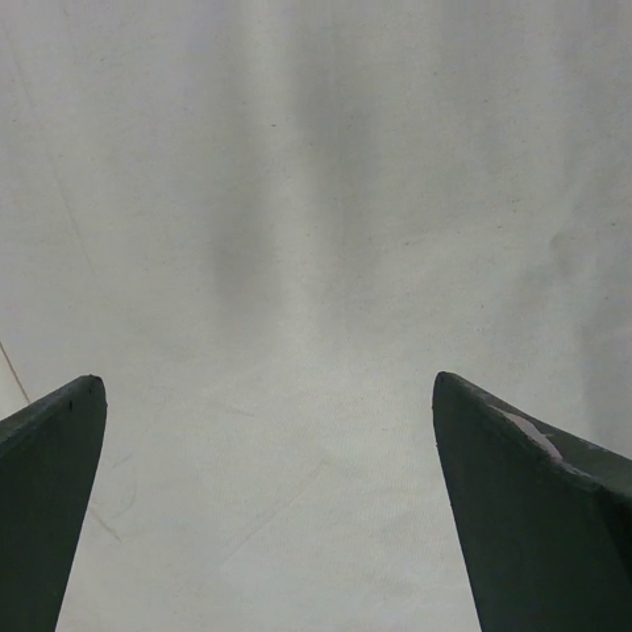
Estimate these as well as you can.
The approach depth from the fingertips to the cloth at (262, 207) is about 8.8 centimeters.
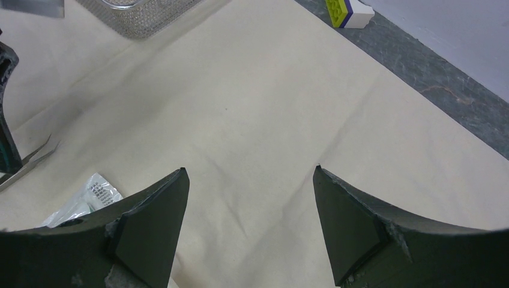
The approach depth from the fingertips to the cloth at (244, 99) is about 18.8 centimeters.
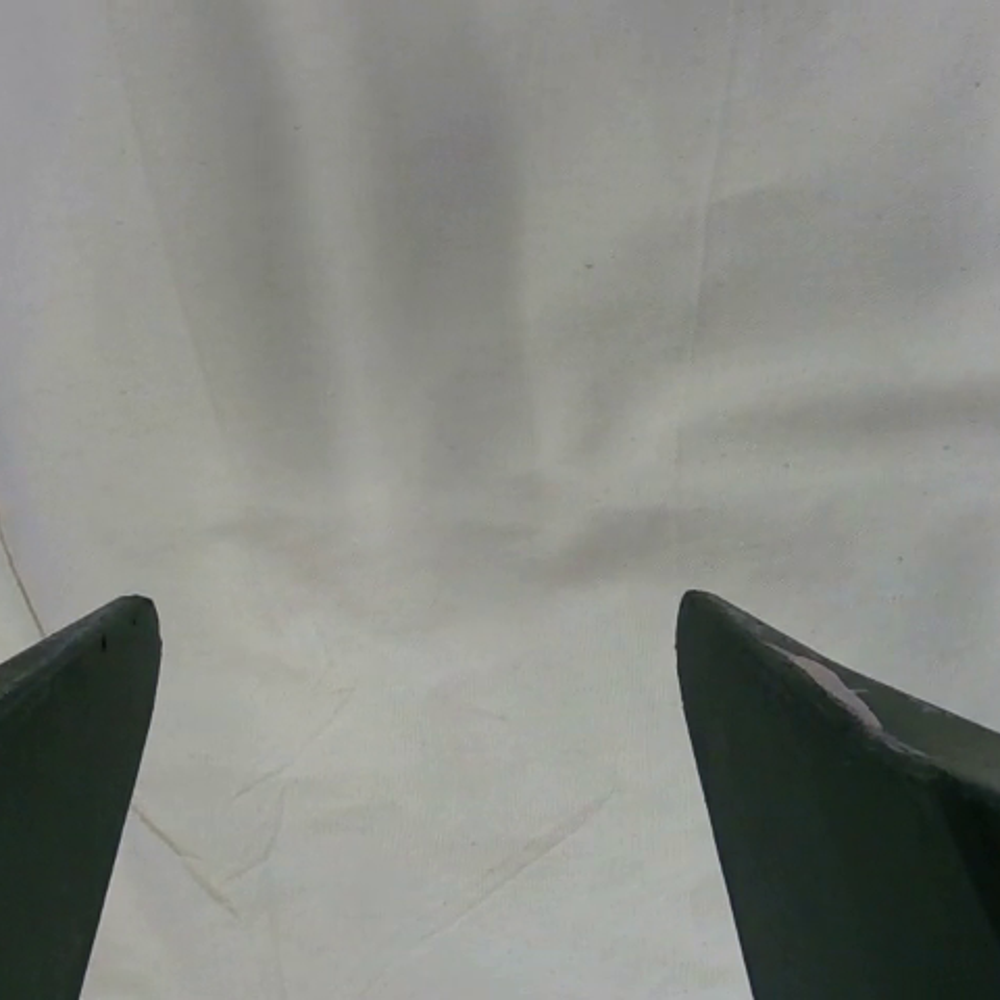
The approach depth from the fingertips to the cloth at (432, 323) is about 7.7 centimeters.
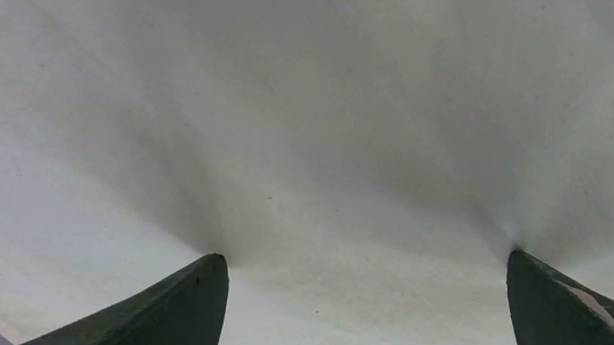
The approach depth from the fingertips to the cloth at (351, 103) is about 0.7 centimeters.
